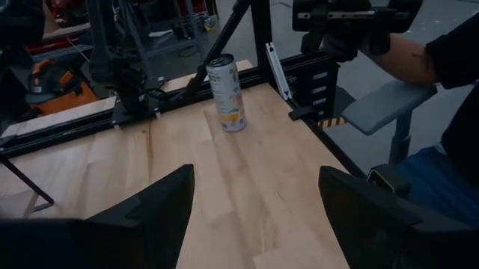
Gripper pointing at the can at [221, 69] with under 2 cm of offset from its axis? Return JSON.
Answer: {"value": false}
The black controller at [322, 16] — left of the gripper or not? Return JSON.
Answer: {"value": false}
What's the image-vertical offset of the black controller from the gripper's line in the wrist camera (cm)? Return JSON. Count up as positive.
Answer: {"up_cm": 10.0}
In the direction the gripper is pointing, how far off is the can (cm)? Return JSON.
Answer: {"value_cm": 35.6}
